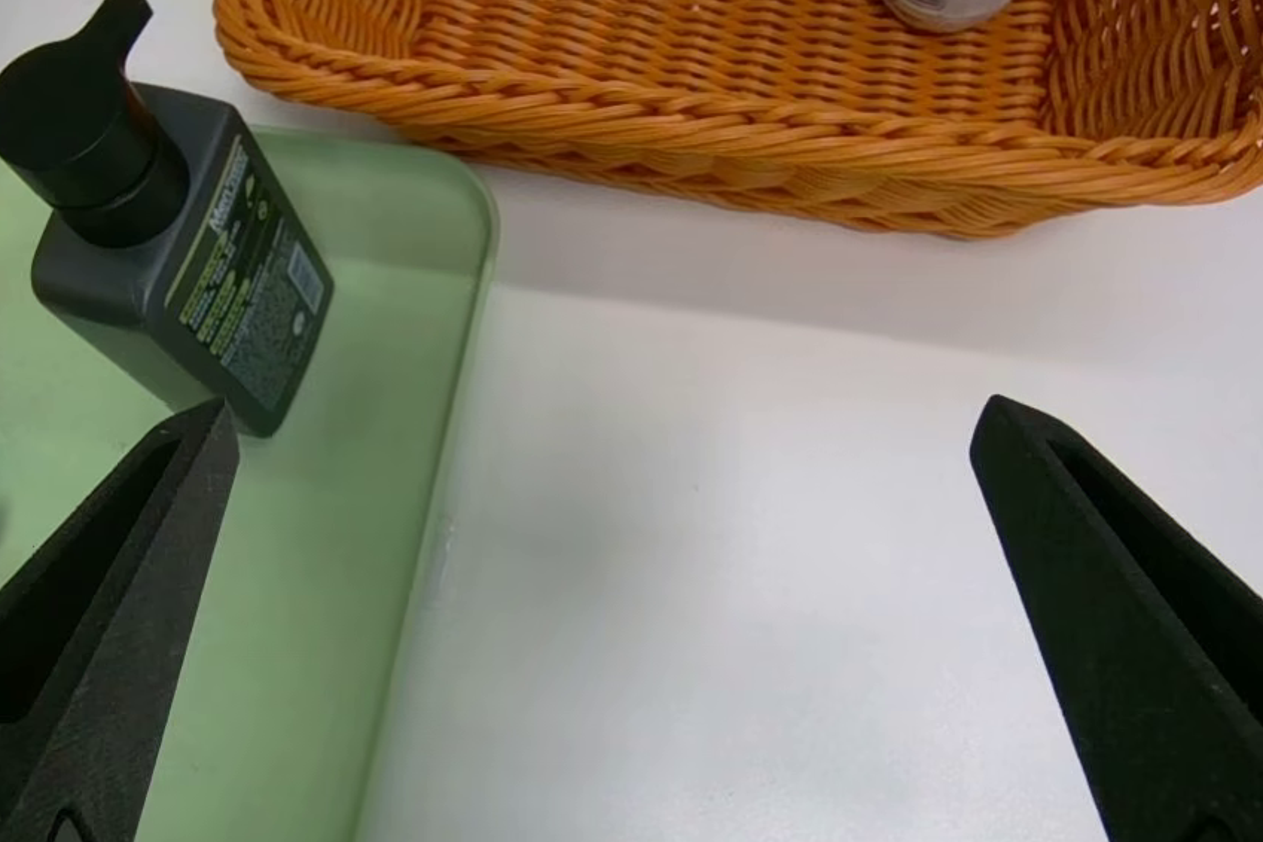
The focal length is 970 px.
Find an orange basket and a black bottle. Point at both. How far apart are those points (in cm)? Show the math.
Orange basket: pixel (665, 60), depth ≈ 34.8 cm
Black bottle: pixel (183, 275), depth ≈ 24.1 cm
Gap across the image ≈ 16.9 cm
Depth gap = 34.8 - 24.1 = 10.7 cm
Distance = √(gap across the image² + depth gap²) = √(16.9² + 10.7²) = 20.0 cm
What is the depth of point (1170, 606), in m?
0.088
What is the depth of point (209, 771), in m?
0.298
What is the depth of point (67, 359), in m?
0.341
